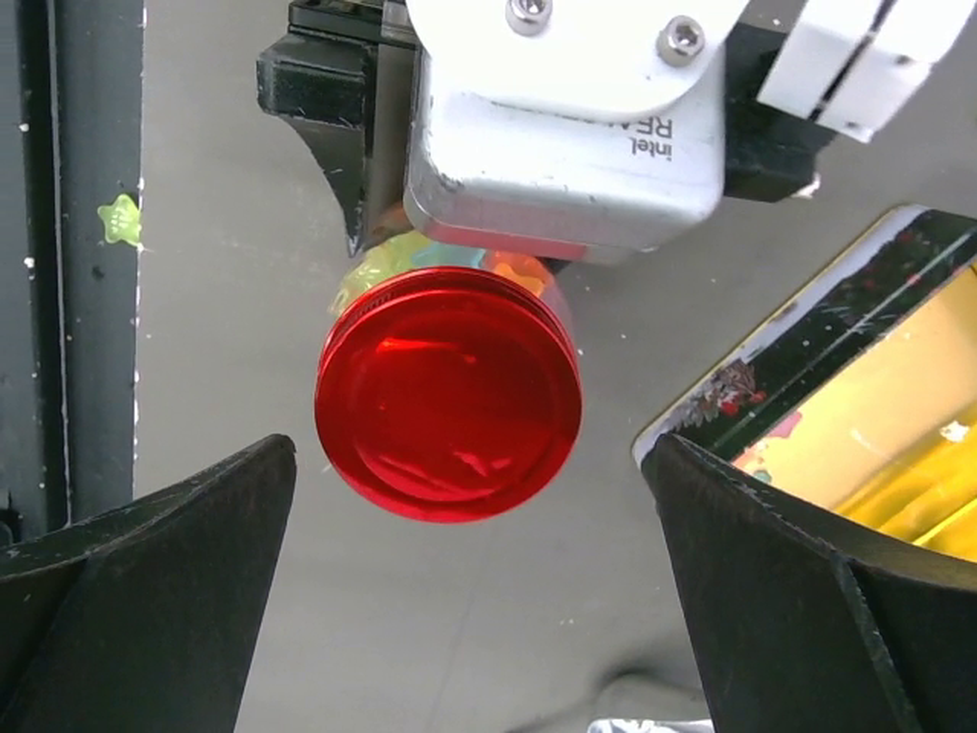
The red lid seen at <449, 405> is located 1.8 cm from the end effector's fingertips.
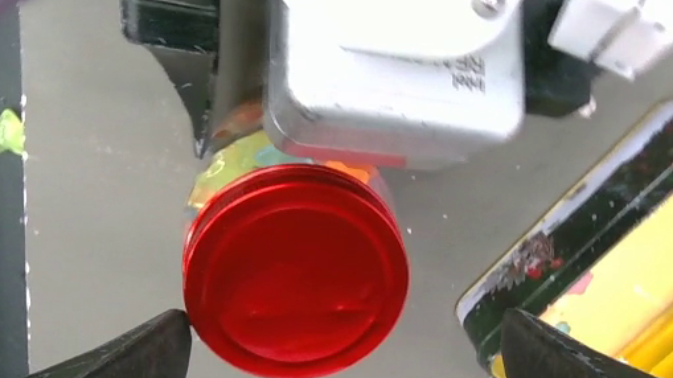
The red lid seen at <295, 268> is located 2.2 cm from the end effector's fingertips.
